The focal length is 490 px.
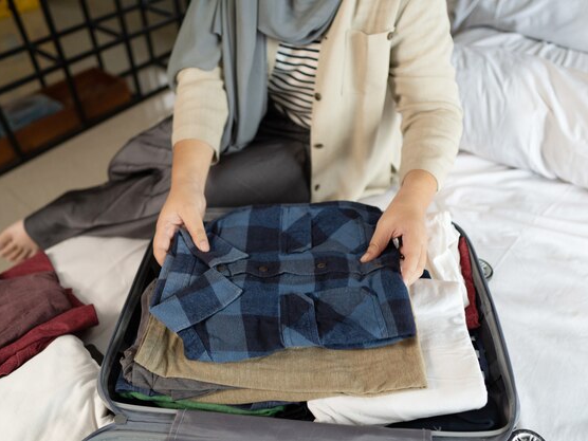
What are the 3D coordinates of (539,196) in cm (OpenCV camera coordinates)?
(51, -5, 102)

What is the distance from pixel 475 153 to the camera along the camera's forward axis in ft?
3.67

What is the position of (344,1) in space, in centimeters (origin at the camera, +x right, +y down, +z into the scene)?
(9, -37, 83)

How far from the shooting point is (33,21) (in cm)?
250

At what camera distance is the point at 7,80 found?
2164 mm

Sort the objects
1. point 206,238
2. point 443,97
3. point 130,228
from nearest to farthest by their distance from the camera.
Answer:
point 206,238
point 443,97
point 130,228

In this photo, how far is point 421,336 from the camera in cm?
62

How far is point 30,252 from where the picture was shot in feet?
3.94

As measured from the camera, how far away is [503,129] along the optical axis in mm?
1046

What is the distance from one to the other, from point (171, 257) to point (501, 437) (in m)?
0.47

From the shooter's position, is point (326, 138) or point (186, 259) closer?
point (186, 259)

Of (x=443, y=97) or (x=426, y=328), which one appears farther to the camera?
(x=443, y=97)

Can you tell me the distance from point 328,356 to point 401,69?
0.53 m

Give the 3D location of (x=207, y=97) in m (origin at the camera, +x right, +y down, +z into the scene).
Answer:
(-0.16, -0.23, 0.90)

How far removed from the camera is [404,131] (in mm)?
853

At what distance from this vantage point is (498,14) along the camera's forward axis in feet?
4.02

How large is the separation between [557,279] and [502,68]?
0.48 m

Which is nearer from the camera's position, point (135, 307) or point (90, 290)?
point (135, 307)

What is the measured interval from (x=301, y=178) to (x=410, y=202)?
0.35 meters

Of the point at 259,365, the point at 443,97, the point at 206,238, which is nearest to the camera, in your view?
the point at 259,365

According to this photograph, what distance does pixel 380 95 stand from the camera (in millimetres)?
887

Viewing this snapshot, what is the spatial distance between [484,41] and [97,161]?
1373mm

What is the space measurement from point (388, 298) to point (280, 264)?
155 millimetres
